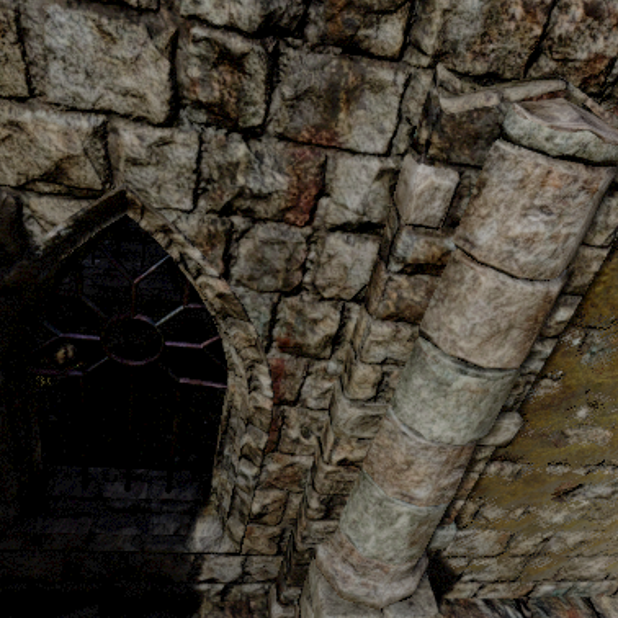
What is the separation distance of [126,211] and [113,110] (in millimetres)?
560

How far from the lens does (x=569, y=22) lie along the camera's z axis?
2586 millimetres

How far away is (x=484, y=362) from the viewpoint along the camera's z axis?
9.99 ft

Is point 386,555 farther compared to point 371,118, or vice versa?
point 386,555

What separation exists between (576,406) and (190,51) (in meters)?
3.76

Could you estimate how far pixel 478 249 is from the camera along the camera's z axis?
2.79m

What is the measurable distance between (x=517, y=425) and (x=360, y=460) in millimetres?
1149

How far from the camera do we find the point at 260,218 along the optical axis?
2.94 m

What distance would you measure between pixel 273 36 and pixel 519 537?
16.5ft

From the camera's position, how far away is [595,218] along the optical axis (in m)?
2.98

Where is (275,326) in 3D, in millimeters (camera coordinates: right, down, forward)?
(-227, 111, 3386)

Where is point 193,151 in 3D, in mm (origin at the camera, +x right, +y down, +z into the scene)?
(-604, -817, 2668)

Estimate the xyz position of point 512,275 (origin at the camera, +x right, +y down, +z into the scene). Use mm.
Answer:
(1048, -175, 2774)

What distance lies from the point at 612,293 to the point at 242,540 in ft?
11.7

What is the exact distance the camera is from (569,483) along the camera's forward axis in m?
4.86

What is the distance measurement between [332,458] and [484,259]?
1.88 meters

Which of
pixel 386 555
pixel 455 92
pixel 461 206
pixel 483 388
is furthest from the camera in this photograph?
pixel 386 555

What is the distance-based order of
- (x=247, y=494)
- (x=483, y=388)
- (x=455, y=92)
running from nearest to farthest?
(x=455, y=92)
(x=483, y=388)
(x=247, y=494)

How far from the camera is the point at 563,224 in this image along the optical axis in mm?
2633

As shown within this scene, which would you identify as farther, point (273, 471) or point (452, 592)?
point (452, 592)

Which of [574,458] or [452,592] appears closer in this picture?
[574,458]

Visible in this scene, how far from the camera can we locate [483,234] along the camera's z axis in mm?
2760

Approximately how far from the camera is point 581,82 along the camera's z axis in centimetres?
276
